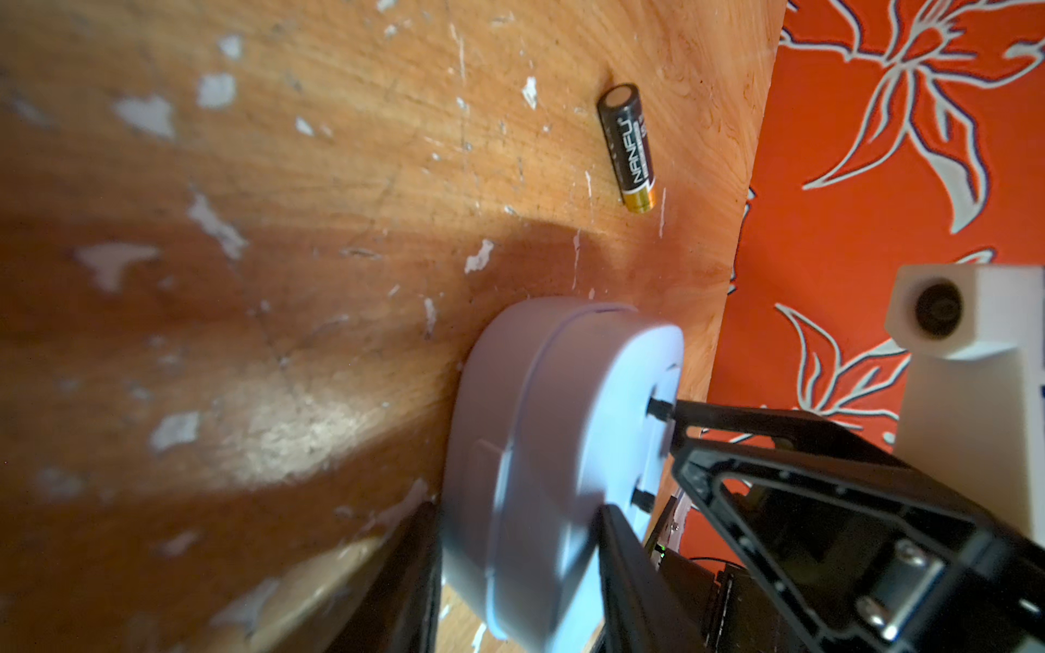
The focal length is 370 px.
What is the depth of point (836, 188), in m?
0.511
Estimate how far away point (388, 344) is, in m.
0.077
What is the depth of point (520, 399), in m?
0.084
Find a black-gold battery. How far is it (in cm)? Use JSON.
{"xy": [622, 118], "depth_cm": 12.6}
